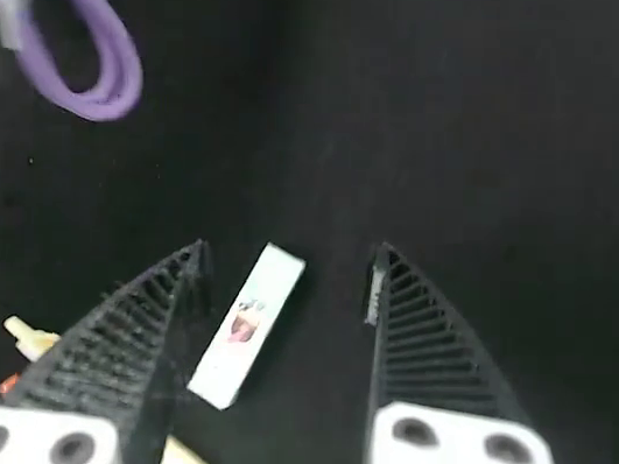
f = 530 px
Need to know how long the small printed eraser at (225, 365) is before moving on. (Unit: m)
Around 0.060 metres, longest side.
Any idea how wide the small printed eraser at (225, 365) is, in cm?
Somewhere near 1.7 centimetres.
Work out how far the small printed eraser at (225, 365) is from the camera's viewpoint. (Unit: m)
About 0.192 metres.
